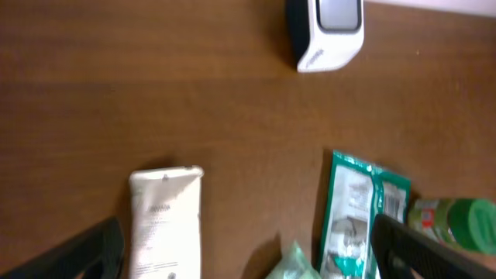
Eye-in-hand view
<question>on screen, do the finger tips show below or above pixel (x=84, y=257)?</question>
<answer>above</answer>
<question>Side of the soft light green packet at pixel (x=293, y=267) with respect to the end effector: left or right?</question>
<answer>right</answer>
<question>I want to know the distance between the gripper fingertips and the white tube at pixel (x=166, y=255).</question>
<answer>~17.4 cm</answer>
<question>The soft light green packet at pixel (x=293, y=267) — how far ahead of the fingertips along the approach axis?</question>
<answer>~11.8 cm</answer>
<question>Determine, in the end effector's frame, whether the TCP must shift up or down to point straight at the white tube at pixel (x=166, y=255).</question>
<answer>down</answer>
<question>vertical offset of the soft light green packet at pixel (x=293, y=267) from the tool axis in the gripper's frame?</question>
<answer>down: 17.9 cm</answer>
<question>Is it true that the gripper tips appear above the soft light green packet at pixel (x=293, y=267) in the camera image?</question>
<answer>yes</answer>
